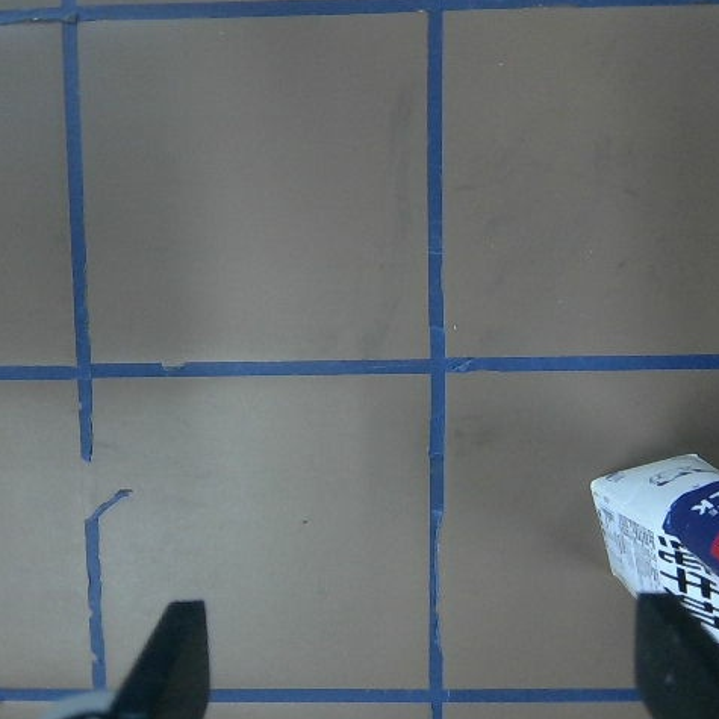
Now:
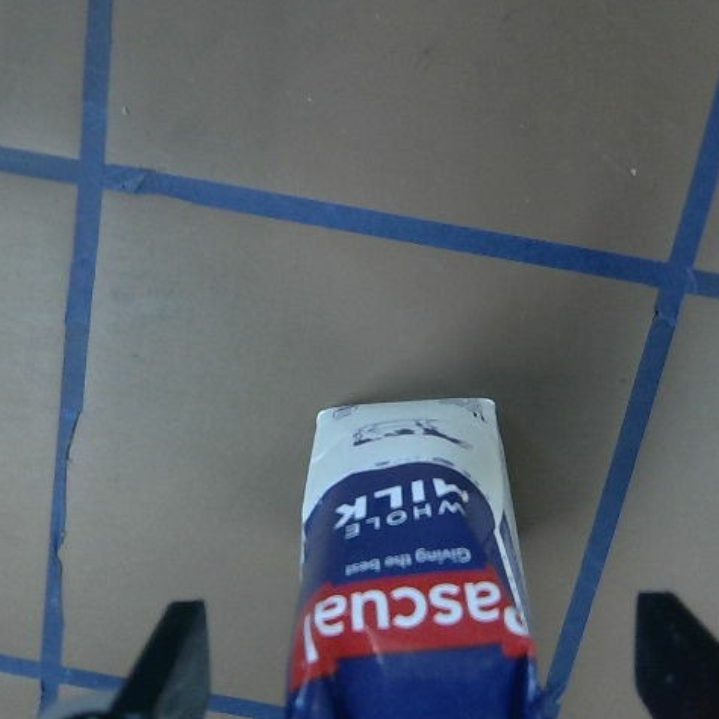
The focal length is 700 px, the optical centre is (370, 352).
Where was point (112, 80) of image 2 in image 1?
[446, 312]
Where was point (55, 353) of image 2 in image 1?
[424, 476]
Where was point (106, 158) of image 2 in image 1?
[446, 355]
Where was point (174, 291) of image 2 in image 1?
[494, 424]
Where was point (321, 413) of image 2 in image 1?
[594, 482]
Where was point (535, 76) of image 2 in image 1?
[683, 267]
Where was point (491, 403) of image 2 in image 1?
[696, 455]
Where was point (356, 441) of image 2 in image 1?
[657, 484]
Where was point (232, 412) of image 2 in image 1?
[537, 492]
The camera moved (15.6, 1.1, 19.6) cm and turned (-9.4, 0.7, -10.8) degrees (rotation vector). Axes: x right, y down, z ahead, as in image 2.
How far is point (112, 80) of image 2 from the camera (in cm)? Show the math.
Same point in image 1: (446, 312)
Lens distortion: small
Without the rotation = (446, 312) rotated by (9.4, -0.7, 10.8) degrees = (456, 210)
Disparity in x = 456 − 112 = 344 px
Pixels from centre = 456 − 370 = 86 px
Depth = (focal length × move right − pixels from centre × move ahead) / disparity = (700 × 15.6 − 86 × 19.6) / 344 = (10920 − 1685.6) / 344 = 9234.4 / 344 = 26.8 cm
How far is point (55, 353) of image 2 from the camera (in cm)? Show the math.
Same point in image 1: (424, 476)
Lens distortion: small
Without the rotation = (424, 476) rotated by (9.4, -0.7, 10.8) degrees = (402, 367)
Disparity in x = 402 − 55 = 347 px
Pixels from centre = 402 − 370 = 32 px
Depth = (focal length × move right − pixels from centre × move ahead) / disparity = (700 × 15.6 − 32 × 19.6) / 347 = (10920 − 627.2) / 347 = 10292.8 / 347 = 29.7 cm
